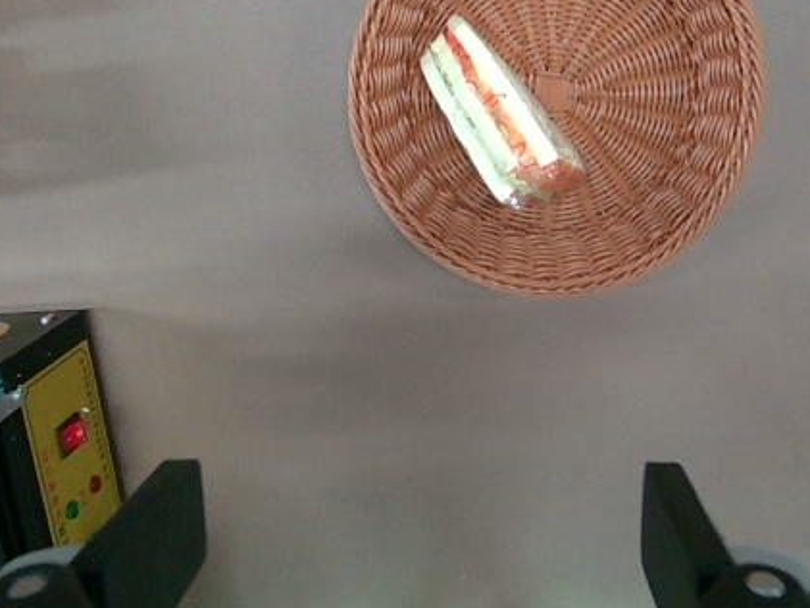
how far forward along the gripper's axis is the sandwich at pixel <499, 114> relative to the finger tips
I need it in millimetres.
336mm.
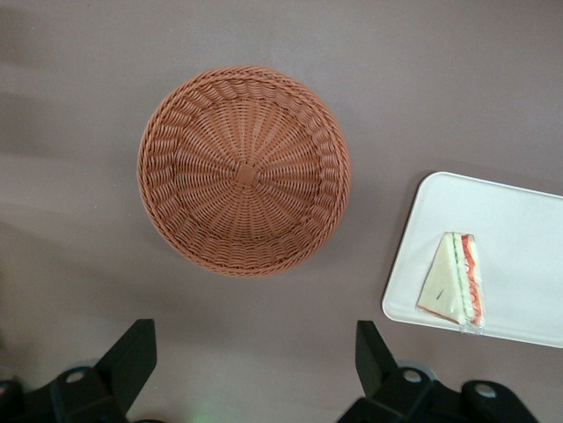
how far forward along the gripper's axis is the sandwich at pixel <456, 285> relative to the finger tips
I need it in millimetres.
327mm.
